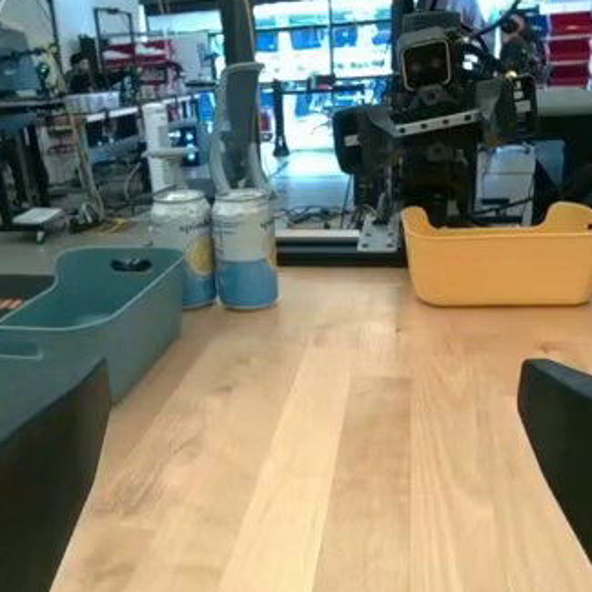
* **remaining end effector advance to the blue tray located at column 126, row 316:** 12.7 in.
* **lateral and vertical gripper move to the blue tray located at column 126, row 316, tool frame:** 5.0 in left; 5.0 in down.
